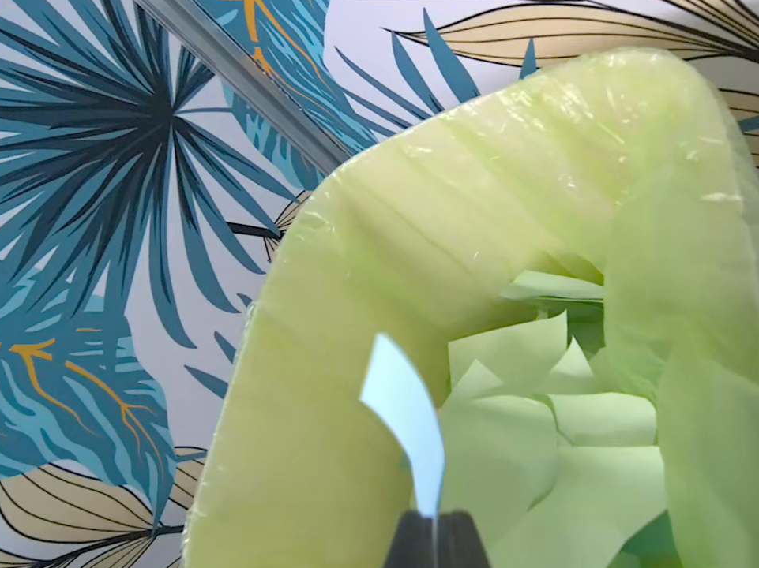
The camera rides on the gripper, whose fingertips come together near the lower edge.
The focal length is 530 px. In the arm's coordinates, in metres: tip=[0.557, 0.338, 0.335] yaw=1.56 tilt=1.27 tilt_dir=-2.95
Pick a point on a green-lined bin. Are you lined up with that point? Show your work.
Green-lined bin: pixel (302, 424)
Where the gripper would land if it went straight down: (435, 537)
Gap right in the image: about -0.126 m
Gap up in the image: about 0.082 m
Image right, in the arm's axes = (cos(yaw), sin(yaw)) = (cos(1.56), sin(1.56)) = (0.011, 1.000)
Image up, in the arm's axes = (-sin(yaw), cos(yaw)) = (-1.000, 0.011)
Move = gap right * image right + gap up * image up = -0.126 * (0.011, 1.000) + 0.082 * (-1.000, 0.011) = (-0.083, -0.125) m
Target = tip + move = (0.557, 0.338) + (-0.083, -0.125) = (0.474, 0.213) m
Distance to move = sqrt((-0.083)^2 + (-0.125)^2) = 0.150 m
Lined up (within 0.02 m)? 0.150 >= 0.02, so no
